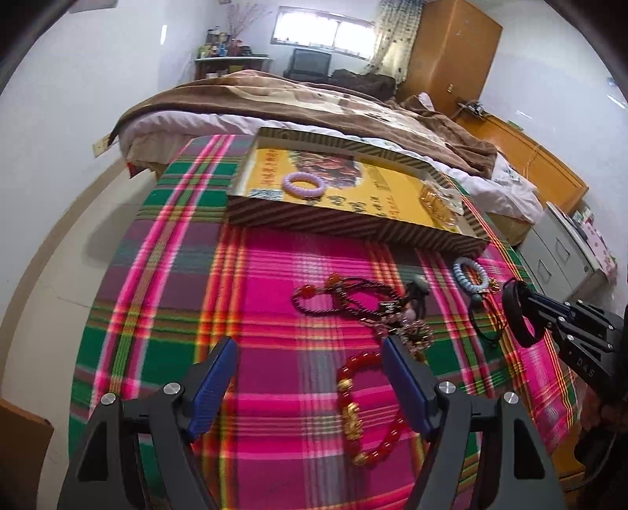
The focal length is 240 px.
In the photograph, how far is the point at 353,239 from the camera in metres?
0.246

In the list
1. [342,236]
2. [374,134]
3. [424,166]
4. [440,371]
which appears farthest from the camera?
[374,134]

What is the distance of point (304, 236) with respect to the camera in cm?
23.5

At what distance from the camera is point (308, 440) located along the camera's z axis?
120 millimetres

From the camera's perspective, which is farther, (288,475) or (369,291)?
(369,291)

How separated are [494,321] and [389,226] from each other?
16.6 cm

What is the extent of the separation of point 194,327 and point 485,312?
287mm

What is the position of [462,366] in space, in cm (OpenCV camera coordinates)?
(13.3, 8.1, 17.1)

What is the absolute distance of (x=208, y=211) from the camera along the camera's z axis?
232 mm

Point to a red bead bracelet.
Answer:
(365,404)

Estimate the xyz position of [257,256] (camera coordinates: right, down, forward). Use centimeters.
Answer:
(-4.7, -1.6, 20.6)

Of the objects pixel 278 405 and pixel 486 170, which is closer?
pixel 278 405

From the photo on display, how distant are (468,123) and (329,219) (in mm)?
2333

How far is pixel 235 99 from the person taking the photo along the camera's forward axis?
678 mm

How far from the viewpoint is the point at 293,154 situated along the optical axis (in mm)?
353

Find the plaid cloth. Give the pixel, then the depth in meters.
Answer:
[275,275], 0.197 meters

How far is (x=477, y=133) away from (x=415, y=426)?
233.1 cm

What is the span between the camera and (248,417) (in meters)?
0.123

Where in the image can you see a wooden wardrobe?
(451, 51)

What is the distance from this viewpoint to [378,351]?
16.9 cm
